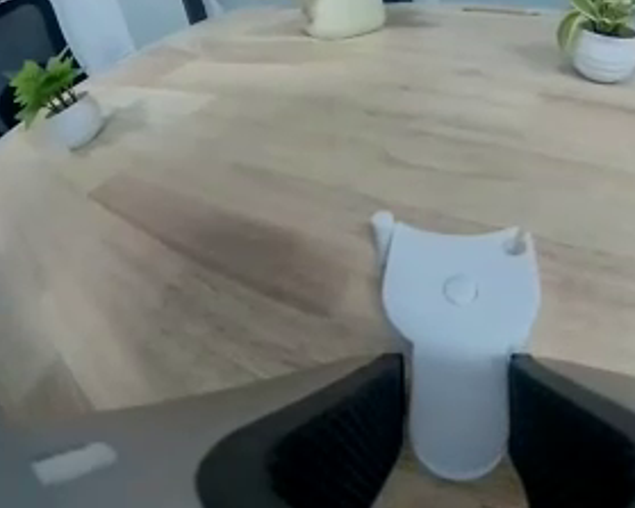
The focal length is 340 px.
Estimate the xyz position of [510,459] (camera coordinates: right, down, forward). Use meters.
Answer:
(0.058, 0.072, 0.097)

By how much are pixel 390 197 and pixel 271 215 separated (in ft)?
0.213

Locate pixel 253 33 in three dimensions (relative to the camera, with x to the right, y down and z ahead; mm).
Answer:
(-126, -345, 509)

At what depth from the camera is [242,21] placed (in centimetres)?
60.7

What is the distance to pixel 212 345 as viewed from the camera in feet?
0.498

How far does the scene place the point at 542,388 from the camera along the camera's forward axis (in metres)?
0.079

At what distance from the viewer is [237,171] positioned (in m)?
0.232

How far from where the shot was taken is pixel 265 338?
146mm

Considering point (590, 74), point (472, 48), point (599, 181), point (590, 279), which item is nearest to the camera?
point (590, 279)

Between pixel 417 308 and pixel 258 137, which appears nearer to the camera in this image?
pixel 417 308

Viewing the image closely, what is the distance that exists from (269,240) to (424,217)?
7.8 centimetres

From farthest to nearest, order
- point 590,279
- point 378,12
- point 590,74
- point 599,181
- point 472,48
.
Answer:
point 378,12, point 472,48, point 590,74, point 599,181, point 590,279

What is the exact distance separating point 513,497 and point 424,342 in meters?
0.058

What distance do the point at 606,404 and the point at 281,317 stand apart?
0.394 ft

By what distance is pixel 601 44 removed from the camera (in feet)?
0.529

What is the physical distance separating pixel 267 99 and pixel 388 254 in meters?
0.224

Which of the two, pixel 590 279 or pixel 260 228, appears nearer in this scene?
pixel 590 279

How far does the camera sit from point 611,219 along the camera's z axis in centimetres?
11.9

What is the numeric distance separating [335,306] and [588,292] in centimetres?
10.3

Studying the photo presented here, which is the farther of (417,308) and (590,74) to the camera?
(590,74)

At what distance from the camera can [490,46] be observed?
279 millimetres

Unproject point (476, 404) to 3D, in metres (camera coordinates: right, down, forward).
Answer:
(0.049, 0.053, 0.105)

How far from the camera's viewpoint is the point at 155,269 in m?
0.193
